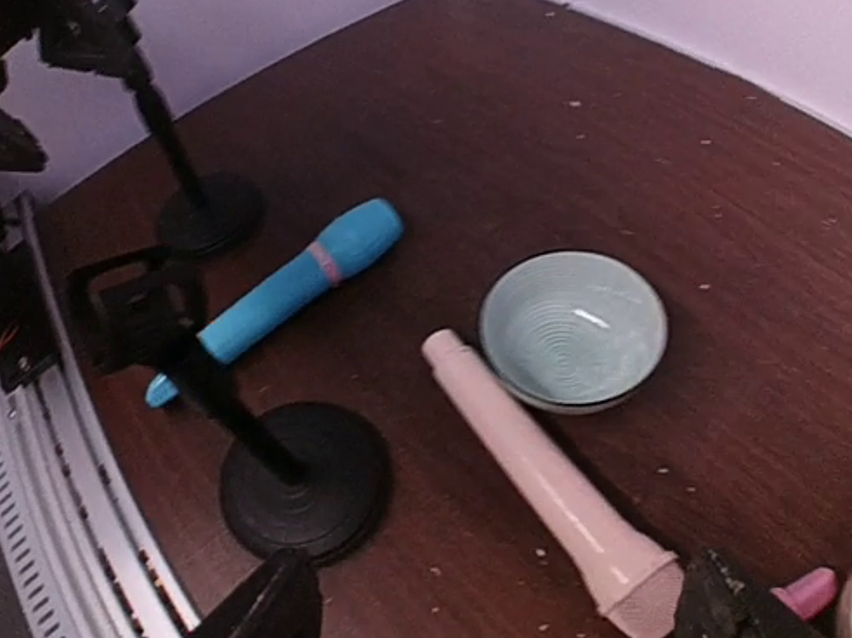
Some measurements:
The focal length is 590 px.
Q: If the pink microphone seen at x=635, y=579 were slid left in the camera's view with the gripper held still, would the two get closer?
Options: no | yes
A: yes
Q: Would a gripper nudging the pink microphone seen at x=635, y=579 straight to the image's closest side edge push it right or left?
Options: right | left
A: right
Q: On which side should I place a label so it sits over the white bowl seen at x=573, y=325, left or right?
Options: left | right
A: right
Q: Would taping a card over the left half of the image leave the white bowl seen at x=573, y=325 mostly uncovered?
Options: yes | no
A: yes
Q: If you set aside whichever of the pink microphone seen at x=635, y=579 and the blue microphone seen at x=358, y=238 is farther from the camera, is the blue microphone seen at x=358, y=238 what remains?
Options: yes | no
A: no
